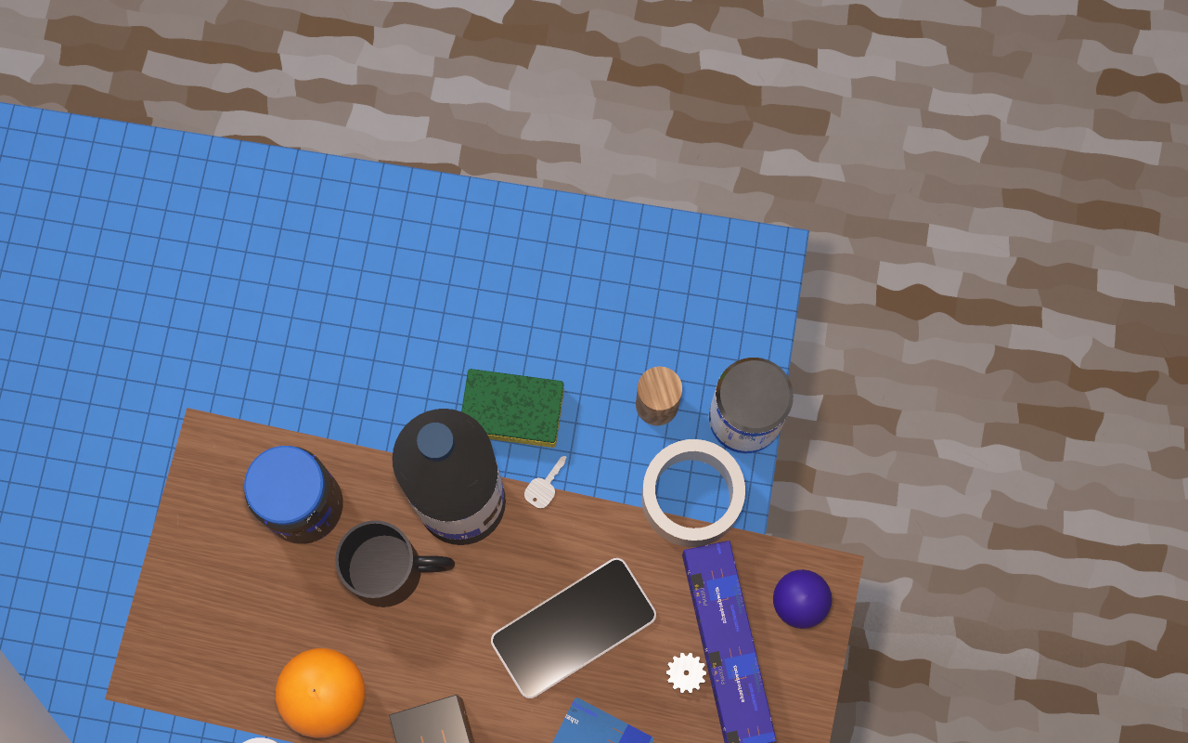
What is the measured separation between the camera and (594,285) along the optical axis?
182.4 cm

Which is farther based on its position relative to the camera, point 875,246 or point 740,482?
point 875,246

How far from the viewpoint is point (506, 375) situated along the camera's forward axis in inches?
69.67

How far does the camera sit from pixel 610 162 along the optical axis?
2838 mm

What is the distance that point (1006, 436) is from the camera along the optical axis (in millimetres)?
2735

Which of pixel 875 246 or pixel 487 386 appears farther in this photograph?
pixel 875 246

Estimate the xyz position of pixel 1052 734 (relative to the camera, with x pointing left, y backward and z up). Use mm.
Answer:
(-678, -2630, -537)

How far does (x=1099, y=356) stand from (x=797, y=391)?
0.475 m

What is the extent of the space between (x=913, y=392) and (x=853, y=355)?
0.109 meters

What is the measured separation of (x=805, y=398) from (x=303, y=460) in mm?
1245

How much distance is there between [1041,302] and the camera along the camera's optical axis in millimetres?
2785

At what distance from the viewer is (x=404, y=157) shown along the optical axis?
9.314 ft

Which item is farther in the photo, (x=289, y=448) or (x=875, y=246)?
(x=875, y=246)

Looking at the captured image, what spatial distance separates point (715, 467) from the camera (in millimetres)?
1775

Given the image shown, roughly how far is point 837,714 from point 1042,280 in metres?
0.753

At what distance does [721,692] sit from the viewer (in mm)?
1690

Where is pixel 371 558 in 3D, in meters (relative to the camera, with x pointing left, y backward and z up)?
(0.220, -1.754, -0.185)
